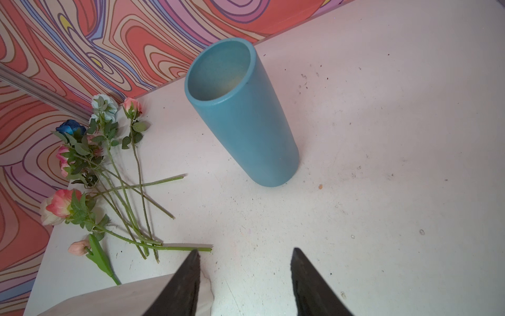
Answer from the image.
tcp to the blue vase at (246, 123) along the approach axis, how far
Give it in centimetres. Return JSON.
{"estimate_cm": 10.0}

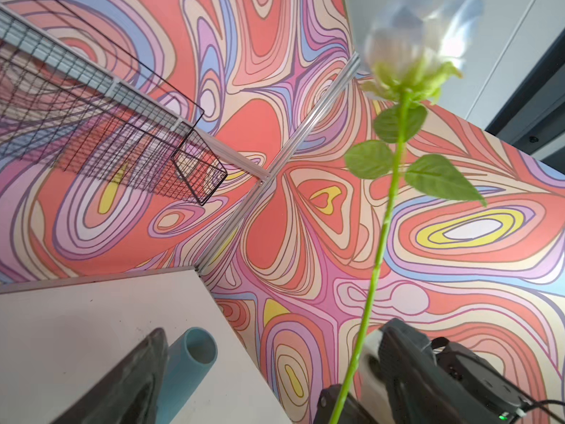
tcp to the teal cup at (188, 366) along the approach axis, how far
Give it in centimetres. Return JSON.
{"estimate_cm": 17.6}

